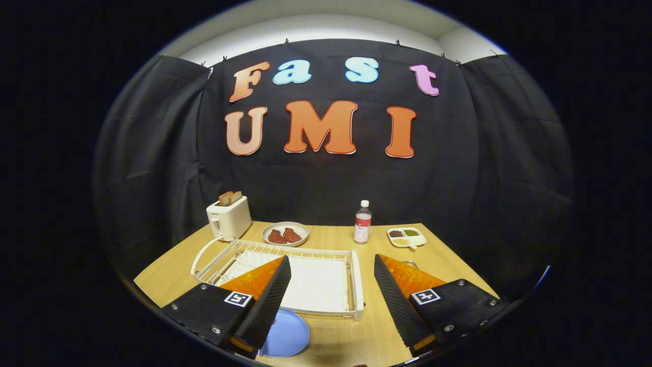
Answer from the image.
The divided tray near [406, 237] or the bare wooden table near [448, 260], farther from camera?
The divided tray.
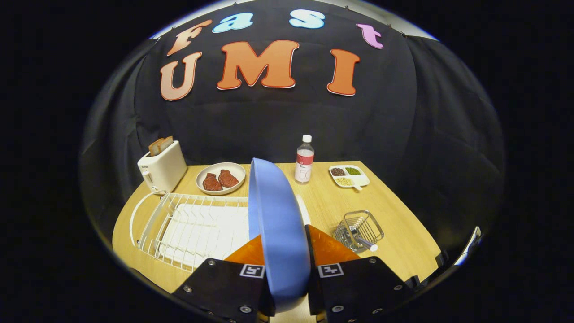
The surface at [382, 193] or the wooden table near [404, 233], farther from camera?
The surface at [382, 193].
